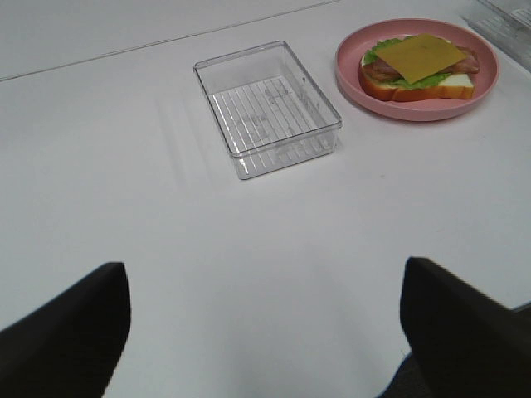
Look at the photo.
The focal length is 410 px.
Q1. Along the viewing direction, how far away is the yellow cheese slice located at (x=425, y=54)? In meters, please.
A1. Around 0.550 meters.

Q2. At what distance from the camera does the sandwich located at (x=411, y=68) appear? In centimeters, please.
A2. Roughly 53.3 centimeters.

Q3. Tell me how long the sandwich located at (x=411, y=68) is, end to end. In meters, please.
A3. Probably 0.155 meters.

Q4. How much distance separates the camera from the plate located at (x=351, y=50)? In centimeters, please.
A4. About 60.4 centimeters.

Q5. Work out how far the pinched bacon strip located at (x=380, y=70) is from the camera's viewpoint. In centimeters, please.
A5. 53.7 centimeters from the camera.

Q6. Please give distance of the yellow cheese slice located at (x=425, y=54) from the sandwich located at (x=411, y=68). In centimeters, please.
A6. ~3.7 centimeters

